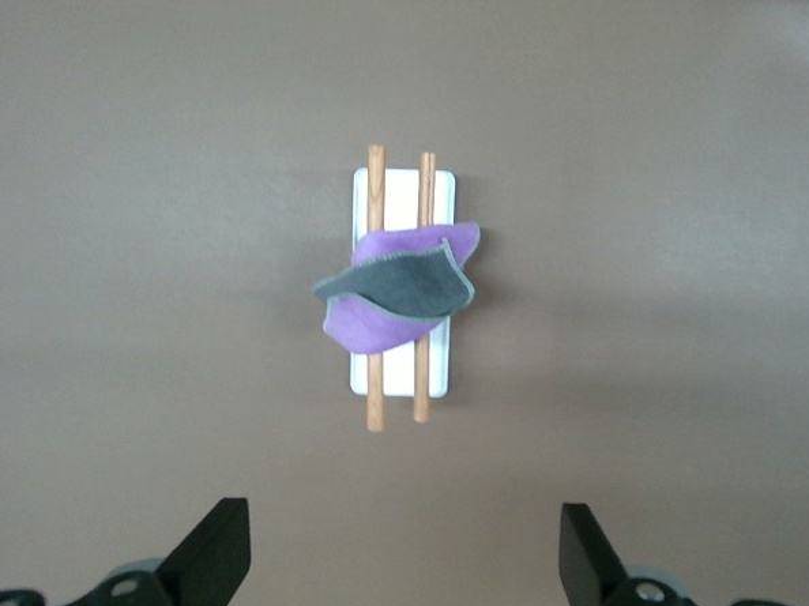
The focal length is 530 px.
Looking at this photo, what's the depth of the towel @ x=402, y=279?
43.2cm
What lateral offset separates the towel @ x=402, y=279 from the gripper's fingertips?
2.1cm to the left
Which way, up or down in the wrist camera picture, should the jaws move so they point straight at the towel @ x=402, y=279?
up
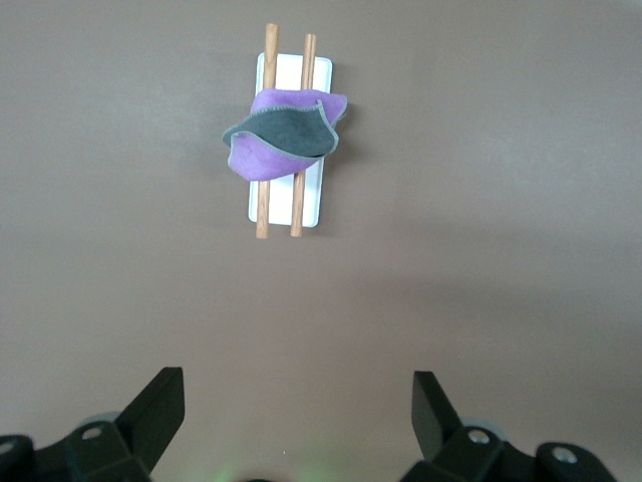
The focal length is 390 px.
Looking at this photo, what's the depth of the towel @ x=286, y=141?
43.4cm
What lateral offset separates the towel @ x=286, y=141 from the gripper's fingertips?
3.2cm to the left
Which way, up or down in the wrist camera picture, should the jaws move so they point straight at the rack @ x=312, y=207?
up
